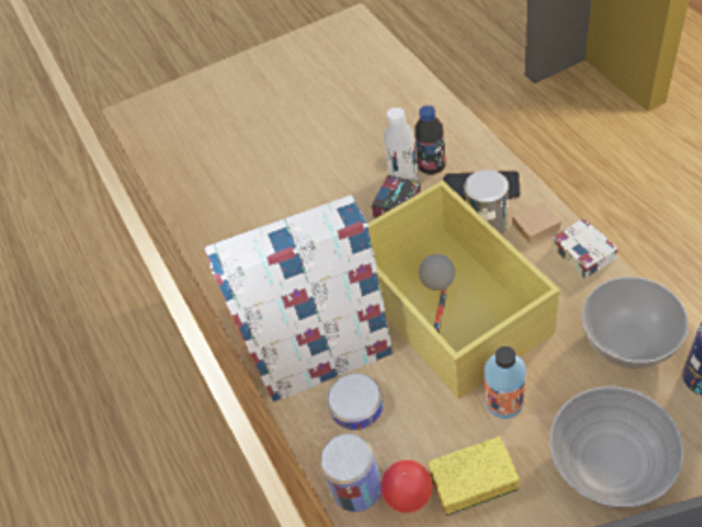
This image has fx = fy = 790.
Prompt: How far from the camera would you say the bottle @ (399, 146) is? Use a full sentence.
Response: Relative to the camera, the bottle @ (399, 146) sits at a depth of 143.4 centimetres.

Prompt: Give me the direct distance from the bottle @ (399, 146) to the box @ (306, 297). Use a full sentence.
Response: A string stretched from the bottle @ (399, 146) to the box @ (306, 297) would measure 44.2 centimetres.

Prompt: Please tell me the depth of the box @ (306, 297) as seen from the camera. Use a full sentence.
Response: The depth at the box @ (306, 297) is 110.7 centimetres.

Prompt: Tell me the distance from the camera to the can @ (351, 472). Use a full sentence.
Response: From the lens, the can @ (351, 472) is about 105.6 centimetres away.

Prompt: I'd like the distance from the camera to the spot at pixel (81, 166). Use a full sentence.
Response: The depth at the spot at pixel (81, 166) is 271.5 centimetres.

Prompt: Which has more distance from the camera: the spot at pixel (684, 509) or the spot at pixel (546, 298)? Use a full sentence.
Response: For the spot at pixel (546, 298) versus the spot at pixel (684, 509), the deeper object is the spot at pixel (546, 298).

